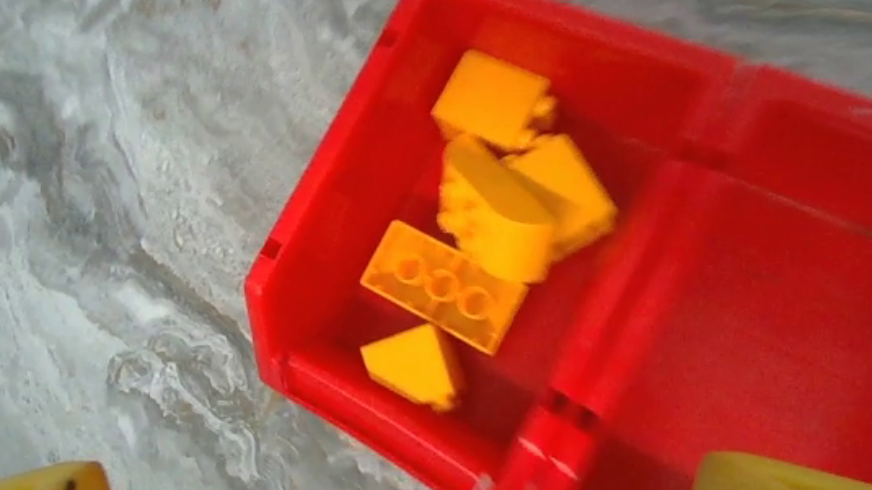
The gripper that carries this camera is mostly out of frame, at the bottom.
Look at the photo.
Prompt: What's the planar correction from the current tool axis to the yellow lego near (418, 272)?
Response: right 9mm, down 52mm

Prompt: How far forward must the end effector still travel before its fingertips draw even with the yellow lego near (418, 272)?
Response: 170mm

